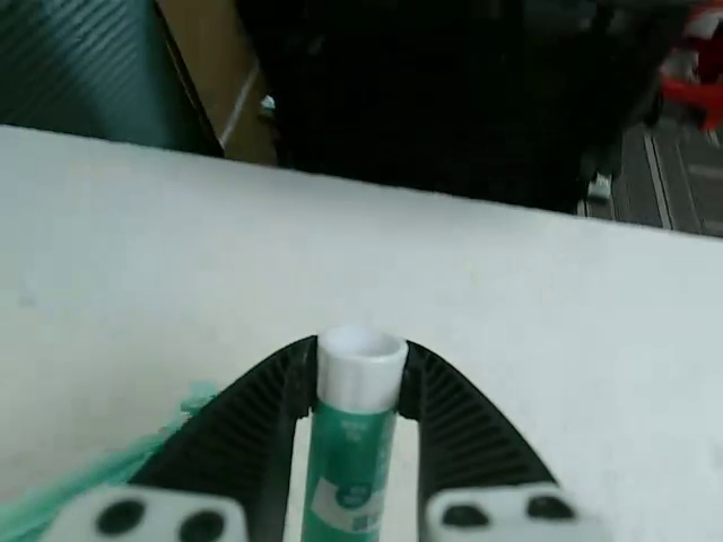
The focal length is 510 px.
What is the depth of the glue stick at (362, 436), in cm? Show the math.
True size ~ 2.0 cm
Endpoints: (312, 432), (392, 439)
Size in pixels = sqrt((392 - 312)**2 + (439 - 432)**2) = 80 px
Depth = focal length * true size / size in pixels = 510 * 2.0 / 80 = 12.8 cm
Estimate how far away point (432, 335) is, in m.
0.415
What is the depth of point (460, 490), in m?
0.083
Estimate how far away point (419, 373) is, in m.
0.122
